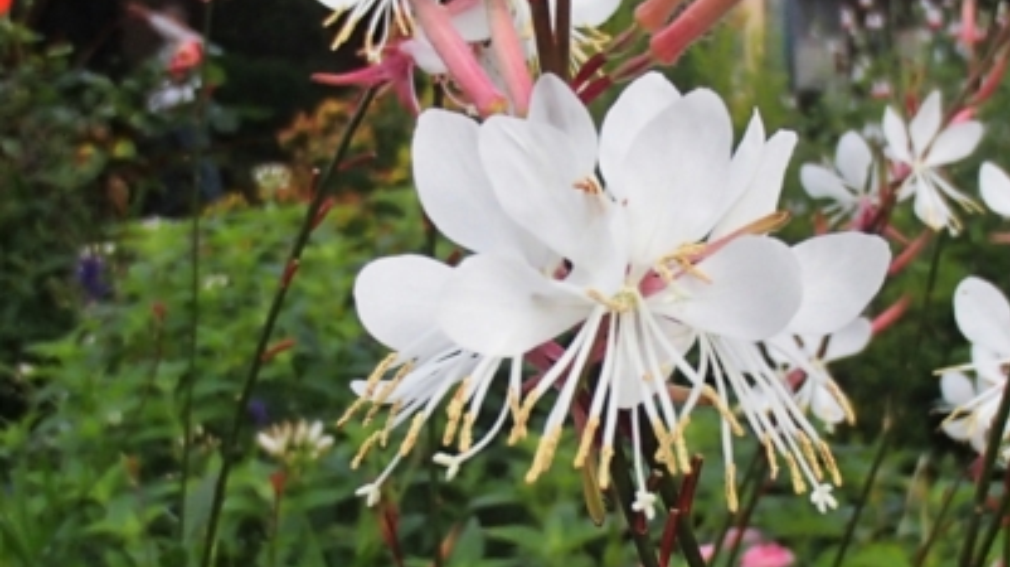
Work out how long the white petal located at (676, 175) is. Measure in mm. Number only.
19
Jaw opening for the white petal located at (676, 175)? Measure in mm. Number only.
11
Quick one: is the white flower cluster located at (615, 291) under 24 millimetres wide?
No
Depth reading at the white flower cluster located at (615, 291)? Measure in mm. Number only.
217
